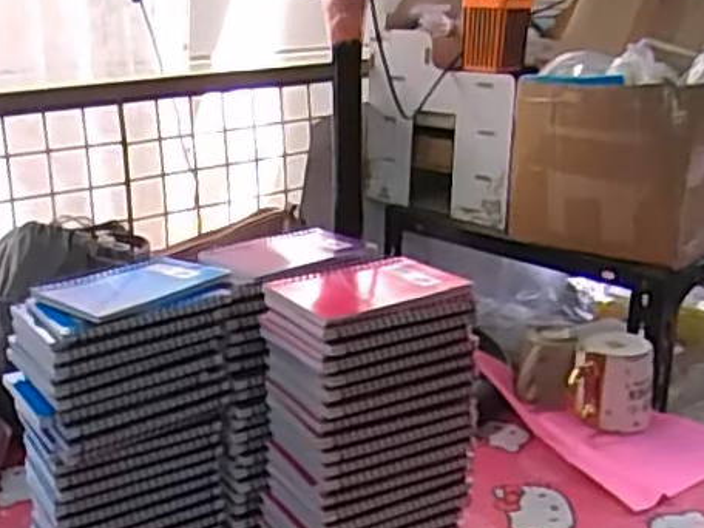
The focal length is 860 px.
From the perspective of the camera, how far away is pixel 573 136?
1072mm

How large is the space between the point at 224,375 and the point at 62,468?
0.137m

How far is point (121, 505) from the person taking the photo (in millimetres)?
637

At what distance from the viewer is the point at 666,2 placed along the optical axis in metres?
1.093

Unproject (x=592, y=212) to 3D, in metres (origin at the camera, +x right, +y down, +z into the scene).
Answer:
(0.282, -0.063, 1.074)

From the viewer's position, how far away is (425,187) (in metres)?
1.344

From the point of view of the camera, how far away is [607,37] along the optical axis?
3.847 feet

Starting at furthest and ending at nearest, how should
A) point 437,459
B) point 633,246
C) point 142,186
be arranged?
point 142,186, point 633,246, point 437,459

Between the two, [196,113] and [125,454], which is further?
[196,113]

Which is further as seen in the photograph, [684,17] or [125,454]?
[684,17]

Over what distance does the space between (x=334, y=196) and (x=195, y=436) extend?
2.247 ft

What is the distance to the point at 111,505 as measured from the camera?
24.83 inches

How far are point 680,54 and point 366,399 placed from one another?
703mm

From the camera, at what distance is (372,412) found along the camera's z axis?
0.618m

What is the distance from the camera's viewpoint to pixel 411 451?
65.4 centimetres

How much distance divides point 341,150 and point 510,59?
274 millimetres

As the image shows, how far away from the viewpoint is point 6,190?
1.038 m

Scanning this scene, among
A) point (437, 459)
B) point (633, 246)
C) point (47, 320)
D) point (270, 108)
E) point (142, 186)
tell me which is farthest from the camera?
point (270, 108)

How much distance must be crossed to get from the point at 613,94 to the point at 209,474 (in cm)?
63.9

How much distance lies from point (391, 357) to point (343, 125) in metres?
0.658

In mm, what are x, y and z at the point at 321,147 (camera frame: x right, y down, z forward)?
(-45, -172, 1265)

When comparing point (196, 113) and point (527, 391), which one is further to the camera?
point (196, 113)

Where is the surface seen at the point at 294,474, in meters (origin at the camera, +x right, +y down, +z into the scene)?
(-0.046, 0.164, 0.679)
